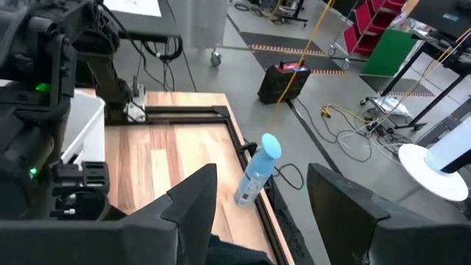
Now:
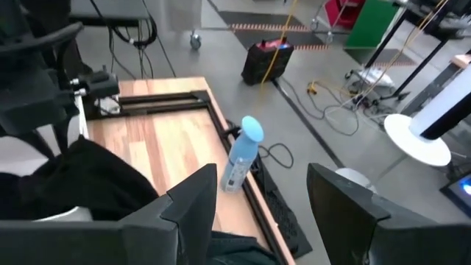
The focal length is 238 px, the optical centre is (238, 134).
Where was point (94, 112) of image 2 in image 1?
[122, 118]
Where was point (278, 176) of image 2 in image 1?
[288, 196]
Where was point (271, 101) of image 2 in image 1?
[285, 122]
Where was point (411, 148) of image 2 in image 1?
[426, 179]
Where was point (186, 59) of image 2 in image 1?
[206, 75]
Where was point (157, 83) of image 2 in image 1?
[180, 95]
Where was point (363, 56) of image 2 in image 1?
[380, 84]
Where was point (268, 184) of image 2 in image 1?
[278, 203]
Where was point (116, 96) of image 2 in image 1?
[143, 105]
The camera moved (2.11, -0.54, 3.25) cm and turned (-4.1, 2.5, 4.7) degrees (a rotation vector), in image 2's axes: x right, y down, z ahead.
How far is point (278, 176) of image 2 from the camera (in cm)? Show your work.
Same point in image 1: (288, 196)
Lens distortion: small
With the camera's turn undone = (288, 196) rotated by (4.1, -2.5, -4.7) degrees = (281, 174)
Shift in x = 281 - 278 = 3 px, too small to triangulate
Depth ≈ 188.4 cm
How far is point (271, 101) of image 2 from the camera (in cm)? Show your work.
Same point in image 1: (285, 122)
Lens distortion: small
With the camera's turn undone = (285, 122) rotated by (4.1, -2.5, -4.7) degrees = (273, 102)
Shift in x = 273 - 271 = 2 px, too small to triangulate
Depth ≈ 250.4 cm
